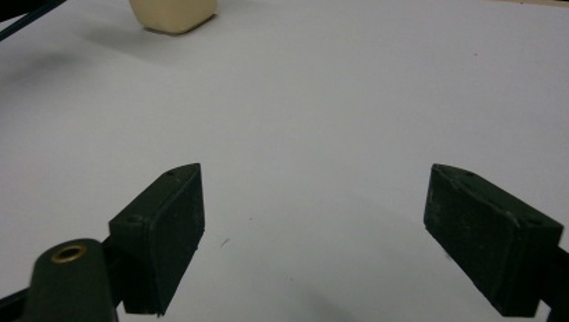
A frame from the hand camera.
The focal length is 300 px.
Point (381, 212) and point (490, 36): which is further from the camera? point (490, 36)
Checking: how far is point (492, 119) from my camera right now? around 20.7 centimeters
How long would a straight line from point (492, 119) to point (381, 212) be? around 11.5 centimeters
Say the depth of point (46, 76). around 32.1 centimeters
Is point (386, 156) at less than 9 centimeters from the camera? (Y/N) N
